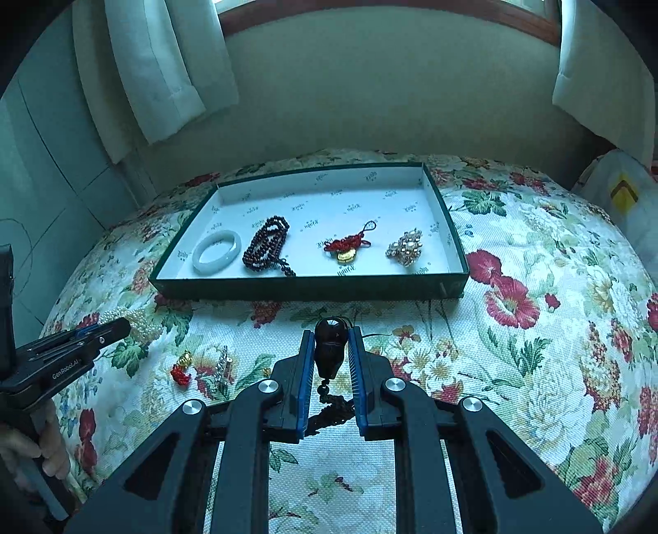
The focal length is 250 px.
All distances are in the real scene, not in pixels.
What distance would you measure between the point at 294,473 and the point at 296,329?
0.394 feet

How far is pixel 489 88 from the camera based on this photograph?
361 mm

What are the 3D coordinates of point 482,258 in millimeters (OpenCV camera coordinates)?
(160, -18, 233)

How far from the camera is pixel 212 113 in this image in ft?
1.346

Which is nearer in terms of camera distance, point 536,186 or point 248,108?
point 536,186

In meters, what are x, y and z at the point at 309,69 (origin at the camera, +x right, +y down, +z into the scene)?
(-0.048, -0.442, 0.407)

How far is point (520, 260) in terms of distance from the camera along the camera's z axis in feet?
0.728

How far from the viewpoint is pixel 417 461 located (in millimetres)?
45

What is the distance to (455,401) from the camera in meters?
0.150

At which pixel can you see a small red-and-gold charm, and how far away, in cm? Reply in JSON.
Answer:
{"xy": [181, 369], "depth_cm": 19.1}

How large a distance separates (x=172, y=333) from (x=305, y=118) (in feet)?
1.674

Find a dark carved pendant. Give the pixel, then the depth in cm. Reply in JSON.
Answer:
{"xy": [329, 345], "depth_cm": 11.1}

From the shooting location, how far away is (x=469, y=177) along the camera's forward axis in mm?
383

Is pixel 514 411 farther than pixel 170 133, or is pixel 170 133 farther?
pixel 170 133

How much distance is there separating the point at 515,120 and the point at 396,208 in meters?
0.462

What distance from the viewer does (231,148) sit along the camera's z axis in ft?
1.796

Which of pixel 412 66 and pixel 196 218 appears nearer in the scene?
pixel 196 218

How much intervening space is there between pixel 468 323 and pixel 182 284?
27.6 centimetres

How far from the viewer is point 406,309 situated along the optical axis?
0.688ft
